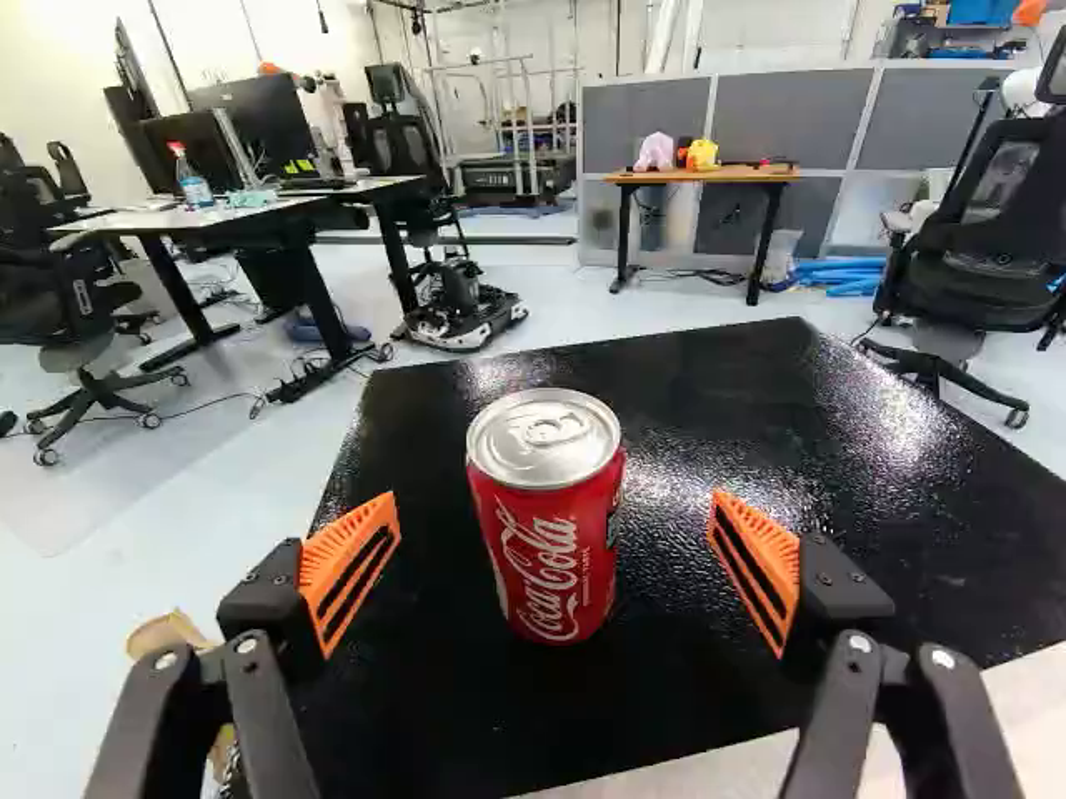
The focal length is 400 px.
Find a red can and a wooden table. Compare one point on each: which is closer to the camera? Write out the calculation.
Red can: at (550, 540), depth ≈ 13.8 cm
Wooden table: at (717, 175), depth ≈ 210.9 cm
Compare the depths: 13.8 < 210.9
Closer: red can
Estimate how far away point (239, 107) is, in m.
1.590
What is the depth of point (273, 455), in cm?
153.9
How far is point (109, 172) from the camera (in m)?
4.012
